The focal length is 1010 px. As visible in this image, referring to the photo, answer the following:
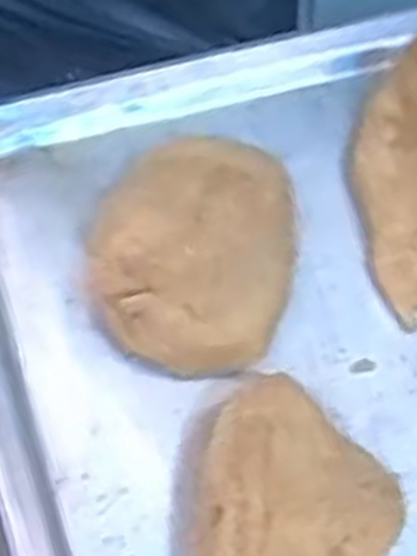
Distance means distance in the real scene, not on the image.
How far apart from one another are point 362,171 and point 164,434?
84 mm

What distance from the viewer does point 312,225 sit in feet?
0.878

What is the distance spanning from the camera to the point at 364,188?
265mm

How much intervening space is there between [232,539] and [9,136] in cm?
11.4

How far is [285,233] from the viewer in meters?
0.247

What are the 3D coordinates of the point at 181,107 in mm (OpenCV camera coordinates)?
(-7, -44, 267)

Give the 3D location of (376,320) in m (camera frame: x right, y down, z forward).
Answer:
(0.042, 0.011, 0.263)

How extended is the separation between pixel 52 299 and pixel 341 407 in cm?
7.6

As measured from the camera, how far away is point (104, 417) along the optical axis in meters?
0.240

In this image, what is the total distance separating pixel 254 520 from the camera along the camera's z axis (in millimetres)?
213

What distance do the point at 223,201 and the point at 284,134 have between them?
4.3 centimetres

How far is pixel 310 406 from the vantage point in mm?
237

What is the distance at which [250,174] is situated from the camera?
24.4 centimetres

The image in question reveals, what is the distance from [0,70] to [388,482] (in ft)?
1.967

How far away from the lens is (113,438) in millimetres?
239

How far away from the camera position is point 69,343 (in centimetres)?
24.4

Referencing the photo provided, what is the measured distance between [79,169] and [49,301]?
0.117 ft

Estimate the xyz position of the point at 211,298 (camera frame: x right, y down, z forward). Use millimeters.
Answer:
(0, 5, 231)
